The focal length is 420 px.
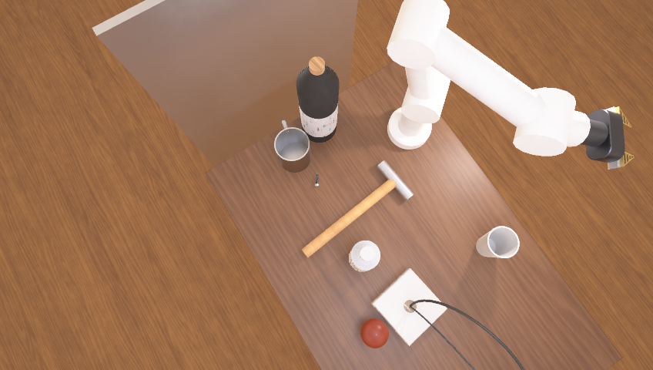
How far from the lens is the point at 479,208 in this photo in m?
1.033

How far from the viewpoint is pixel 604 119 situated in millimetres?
758

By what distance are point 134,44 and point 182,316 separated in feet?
4.271

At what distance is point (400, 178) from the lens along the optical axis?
105.1cm

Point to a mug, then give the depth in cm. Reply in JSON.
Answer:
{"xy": [293, 149], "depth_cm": 106.5}

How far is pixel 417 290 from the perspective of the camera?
95.1 centimetres

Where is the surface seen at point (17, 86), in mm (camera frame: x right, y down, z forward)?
(-1516, -481, 2069)

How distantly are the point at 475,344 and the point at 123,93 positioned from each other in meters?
1.907

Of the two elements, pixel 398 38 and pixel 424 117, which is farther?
pixel 424 117

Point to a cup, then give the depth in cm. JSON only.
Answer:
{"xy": [498, 243], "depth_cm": 99.2}

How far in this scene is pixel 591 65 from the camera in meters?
2.100

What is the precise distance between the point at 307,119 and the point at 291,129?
0.058m

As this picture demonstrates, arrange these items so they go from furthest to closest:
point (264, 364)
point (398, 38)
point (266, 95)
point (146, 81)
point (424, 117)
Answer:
point (264, 364) → point (266, 95) → point (146, 81) → point (424, 117) → point (398, 38)

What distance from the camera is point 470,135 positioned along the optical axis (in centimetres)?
201.1

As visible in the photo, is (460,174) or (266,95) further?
(266,95)

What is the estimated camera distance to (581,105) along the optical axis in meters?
2.049

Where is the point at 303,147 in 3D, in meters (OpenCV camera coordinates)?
(-0.059, -0.094, 1.066)

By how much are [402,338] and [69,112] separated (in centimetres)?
191.6

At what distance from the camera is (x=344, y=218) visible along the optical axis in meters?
1.002

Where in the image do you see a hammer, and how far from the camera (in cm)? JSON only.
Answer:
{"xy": [362, 207], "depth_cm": 100.7}

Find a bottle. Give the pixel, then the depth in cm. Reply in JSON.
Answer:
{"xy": [364, 256], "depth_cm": 87.1}
